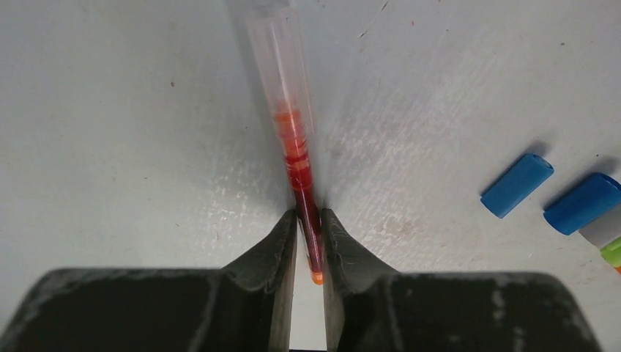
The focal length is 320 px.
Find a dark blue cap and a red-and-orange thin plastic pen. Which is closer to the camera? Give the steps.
Dark blue cap: at (531, 170), depth ≈ 13.3 cm
Red-and-orange thin plastic pen: at (272, 21), depth ≈ 9.2 cm
Compare the depths: 9.2 < 13.3
Closer to the camera: red-and-orange thin plastic pen
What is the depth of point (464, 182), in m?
0.144
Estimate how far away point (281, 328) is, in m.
0.079
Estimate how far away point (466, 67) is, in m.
0.106
